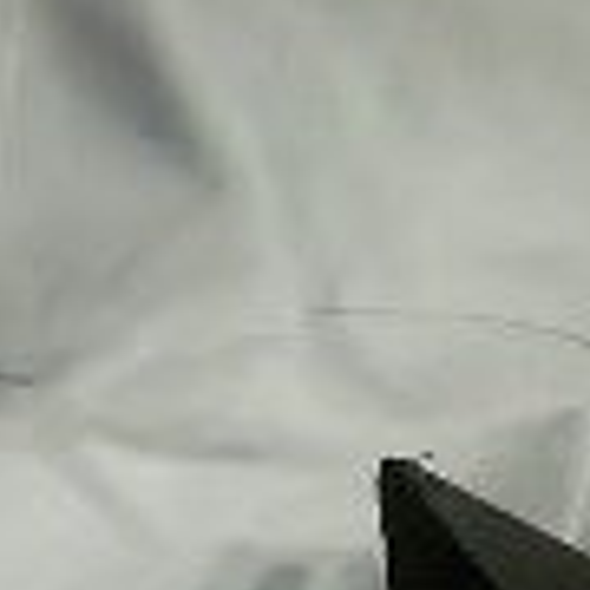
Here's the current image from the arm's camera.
Question: Is the spot at (540, 101) more than 100 millimetres from where the picture was taken?
Answer: yep

Question: Which of the two, the spot at (9, 455) or the spot at (88, 3), is further from the camera?
Answer: I think the spot at (9, 455).

Question: Is the spot at (180, 350) in excess of 100 millimetres from the lens?
Answer: yep

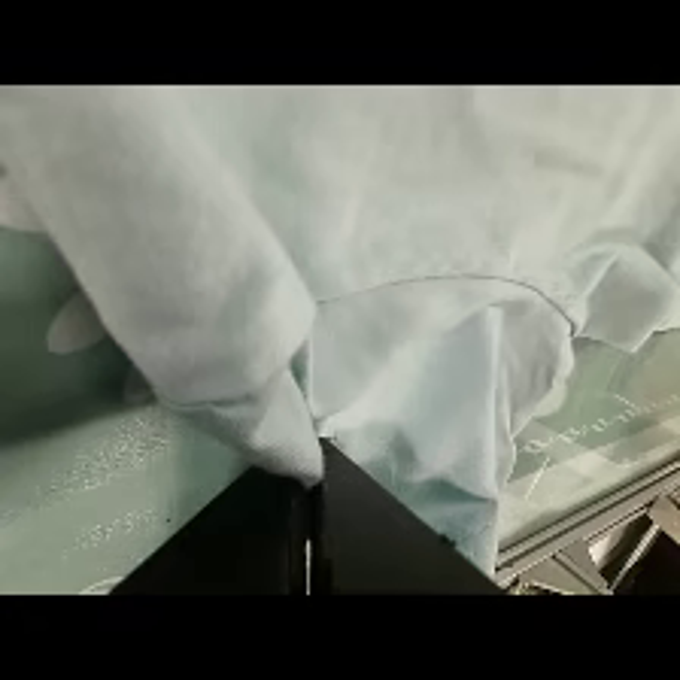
Question: Is the spot at (25, 538) more than 210 millimetres from where the picture was taken?
Answer: nope

Question: Which of the two, the spot at (19, 408) or the spot at (56, 547), is further from the camera?
Answer: I think the spot at (56, 547).

Question: Is the spot at (53, 502) in excess of 90 millimetres from the lens?
Answer: yep

